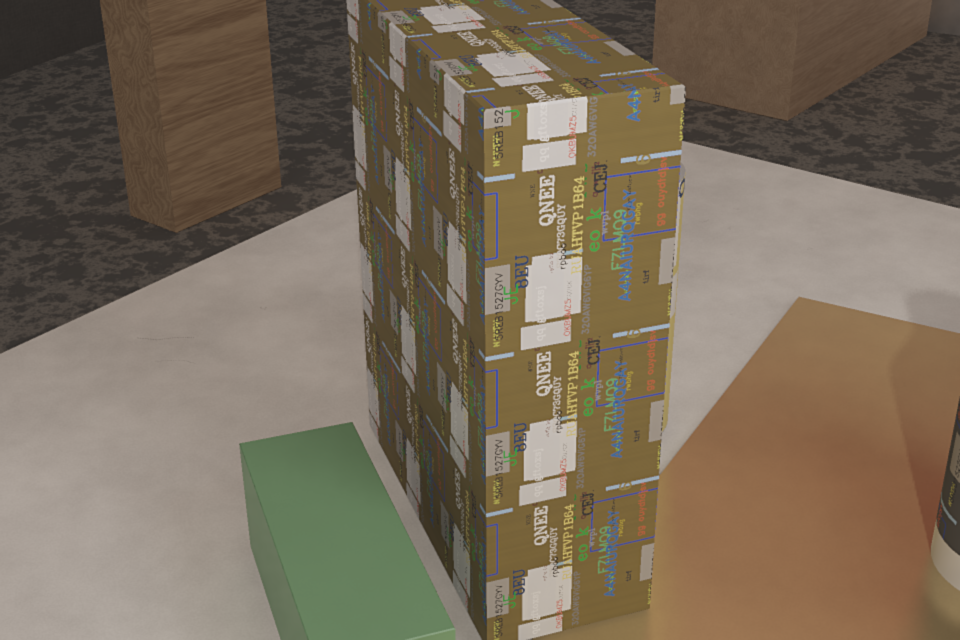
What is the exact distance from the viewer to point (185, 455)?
0.612m

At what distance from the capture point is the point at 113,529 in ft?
1.847

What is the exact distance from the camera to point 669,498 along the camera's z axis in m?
0.575

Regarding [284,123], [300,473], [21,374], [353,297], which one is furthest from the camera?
[284,123]

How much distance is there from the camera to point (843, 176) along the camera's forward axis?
2885 mm

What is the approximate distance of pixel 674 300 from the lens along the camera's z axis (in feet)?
1.931

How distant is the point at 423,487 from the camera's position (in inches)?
21.45

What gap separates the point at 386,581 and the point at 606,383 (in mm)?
100

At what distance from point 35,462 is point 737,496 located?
0.315 meters

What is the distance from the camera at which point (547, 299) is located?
431 millimetres

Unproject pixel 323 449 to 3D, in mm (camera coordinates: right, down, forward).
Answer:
(-61, 50, 519)

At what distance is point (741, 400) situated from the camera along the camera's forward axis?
645 millimetres

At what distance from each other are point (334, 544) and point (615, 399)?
0.362 ft

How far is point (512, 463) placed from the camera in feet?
1.498

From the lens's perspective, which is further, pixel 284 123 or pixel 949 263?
pixel 284 123

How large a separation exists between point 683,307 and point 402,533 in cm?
31.0

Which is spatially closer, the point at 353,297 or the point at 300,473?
the point at 300,473

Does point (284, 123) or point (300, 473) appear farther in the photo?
point (284, 123)

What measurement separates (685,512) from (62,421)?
29.7cm

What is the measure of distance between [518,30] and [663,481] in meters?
0.221

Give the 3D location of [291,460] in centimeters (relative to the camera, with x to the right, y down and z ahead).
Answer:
(-7.2, 5.4, 51.2)

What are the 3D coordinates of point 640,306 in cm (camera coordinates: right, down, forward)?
(5.4, -0.4, 44.5)

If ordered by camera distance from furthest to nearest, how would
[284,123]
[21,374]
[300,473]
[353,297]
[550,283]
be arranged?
[284,123] > [353,297] > [21,374] > [300,473] > [550,283]
